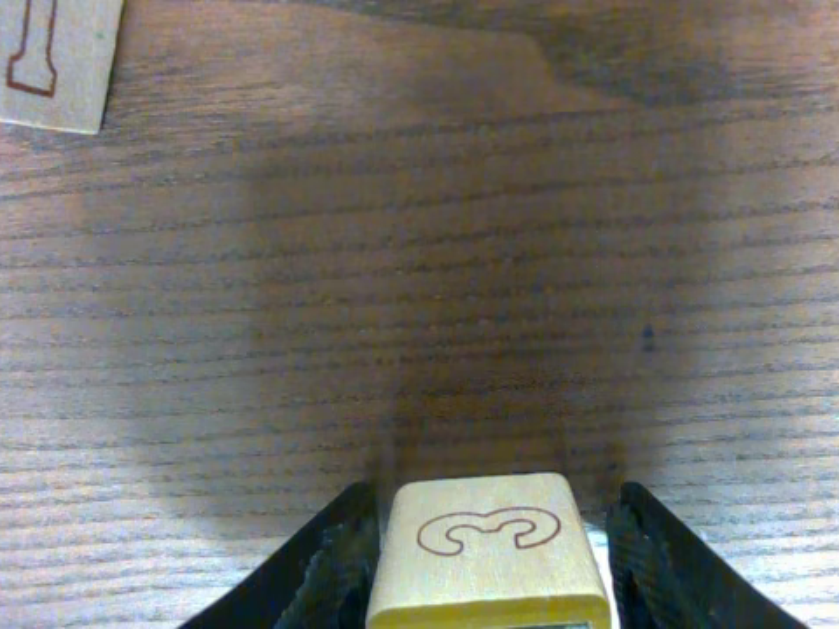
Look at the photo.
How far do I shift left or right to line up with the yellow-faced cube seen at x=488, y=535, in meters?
right by 0.001 m
